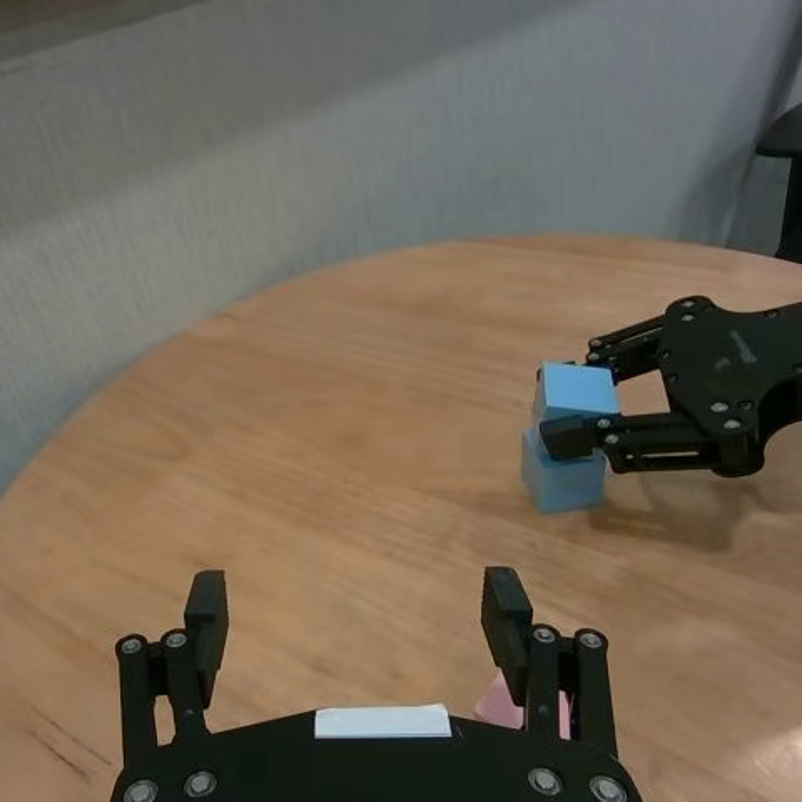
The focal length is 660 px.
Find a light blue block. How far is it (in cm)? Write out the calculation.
Location: (567, 388)
Edge pixels: (536, 393), (613, 384)
Size in the image = √((613 − 536)² + (393 − 384)²) = 78 px
Actual size ≈ 3.4 cm
Distance from the camera = focal length × actual size ÷ size in the image = 660 × 3.4 ÷ 78 = 28.8 cm
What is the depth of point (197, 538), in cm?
34.6
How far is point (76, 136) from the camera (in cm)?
41.1
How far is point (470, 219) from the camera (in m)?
0.713
